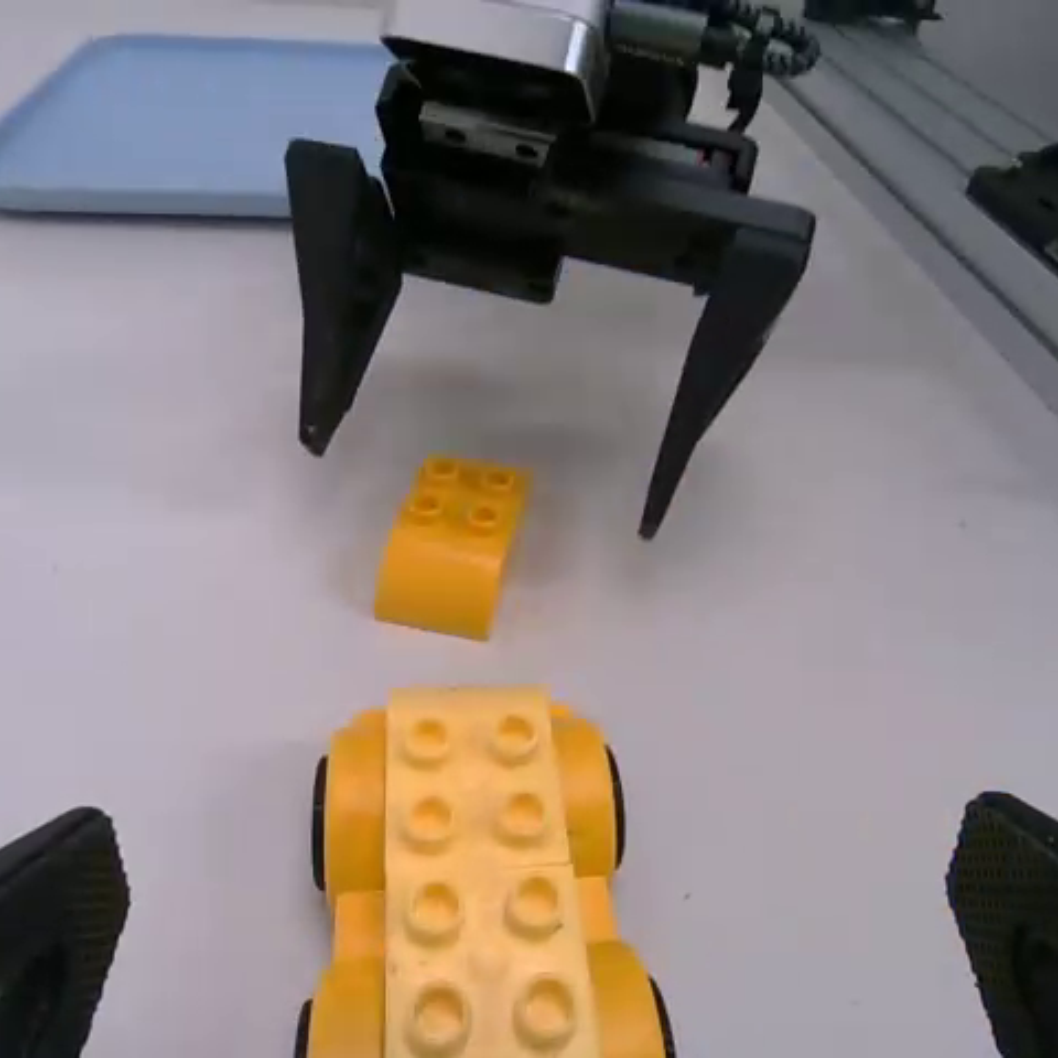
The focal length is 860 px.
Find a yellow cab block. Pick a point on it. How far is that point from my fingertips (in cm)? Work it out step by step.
Where the fingertips would meet: pixel (539, 849), depth ≈ 9.5 cm
Yellow cab block: pixel (459, 516), depth ≈ 23.5 cm
Ahead = object depth - fingertip depth = 23.5 - 9.5 = 14.0 cm
Right of the fingertips ≈ -2.1 cm
Down from the fingertips ≈ -4.0 cm
Straight-line distance = sqrt(ahead^2 + right^2 + down^2) = sqrt(14.0^2 + (-2.1)^2 + (-4.0)^2) = 14.7 cm
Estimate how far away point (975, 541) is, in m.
0.284
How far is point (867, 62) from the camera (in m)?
0.585
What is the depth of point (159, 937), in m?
0.169
